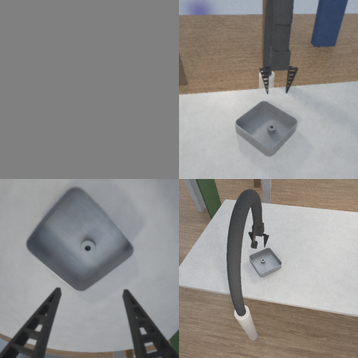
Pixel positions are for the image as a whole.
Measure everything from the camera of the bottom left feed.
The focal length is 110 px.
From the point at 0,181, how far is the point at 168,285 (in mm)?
653

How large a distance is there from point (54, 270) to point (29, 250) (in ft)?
0.263

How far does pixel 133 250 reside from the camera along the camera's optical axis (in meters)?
0.237

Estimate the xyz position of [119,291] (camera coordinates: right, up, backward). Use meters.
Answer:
(0.098, -0.078, -0.365)

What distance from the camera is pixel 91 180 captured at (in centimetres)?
20.1

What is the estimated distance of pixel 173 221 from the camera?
234 mm

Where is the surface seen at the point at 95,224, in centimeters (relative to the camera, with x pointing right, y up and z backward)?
(1.4, 10.1, -25.4)

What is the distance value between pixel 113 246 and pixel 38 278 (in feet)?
0.839

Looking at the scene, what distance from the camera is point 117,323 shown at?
0.472 m

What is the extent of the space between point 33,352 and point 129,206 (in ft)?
0.960

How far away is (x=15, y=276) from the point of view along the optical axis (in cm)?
35.4

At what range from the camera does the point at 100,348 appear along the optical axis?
2.190 ft

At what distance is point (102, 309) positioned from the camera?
41.5 centimetres

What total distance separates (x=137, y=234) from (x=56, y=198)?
220 millimetres

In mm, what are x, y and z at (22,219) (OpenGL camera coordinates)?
(-183, 127, -251)

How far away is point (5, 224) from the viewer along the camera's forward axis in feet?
0.841

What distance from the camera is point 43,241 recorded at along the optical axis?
0.280 m
